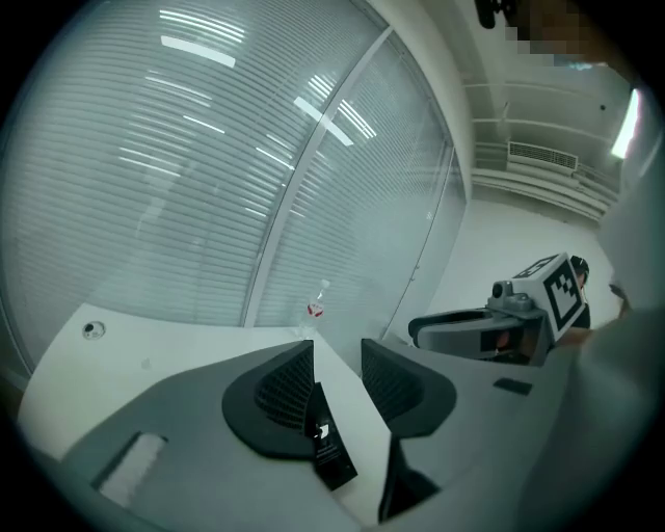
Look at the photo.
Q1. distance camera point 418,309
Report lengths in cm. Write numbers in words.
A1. One hundred fifty-two centimetres

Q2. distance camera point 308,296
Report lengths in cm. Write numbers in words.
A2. Sixty-one centimetres

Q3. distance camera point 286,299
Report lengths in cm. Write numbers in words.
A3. Fifty-five centimetres

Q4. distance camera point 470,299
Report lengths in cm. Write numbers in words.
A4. One hundred fifty-six centimetres

